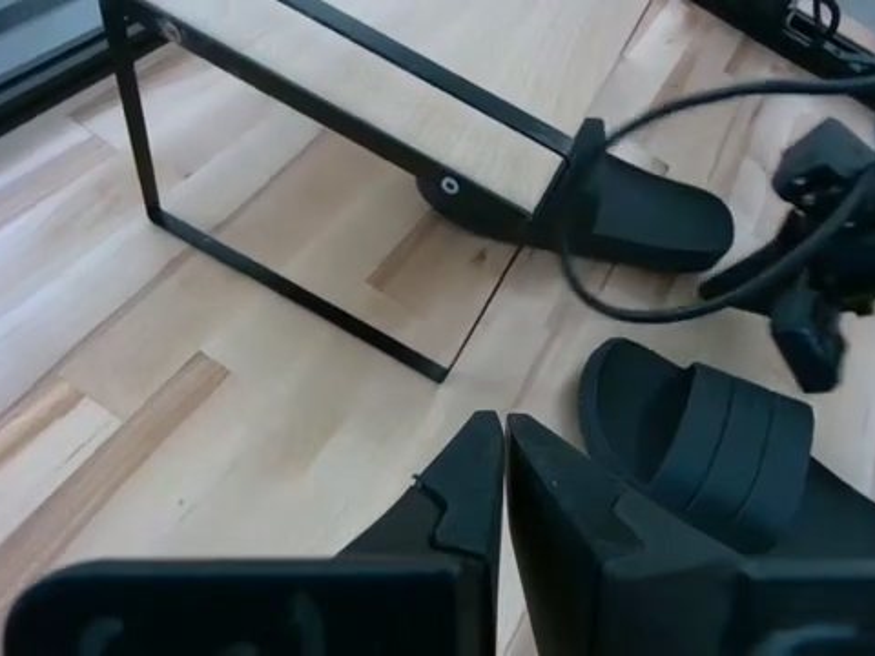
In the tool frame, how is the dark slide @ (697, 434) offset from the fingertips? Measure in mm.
126 mm to the right, 108 mm down and 191 mm forward
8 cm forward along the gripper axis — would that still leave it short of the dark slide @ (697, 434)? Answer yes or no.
yes
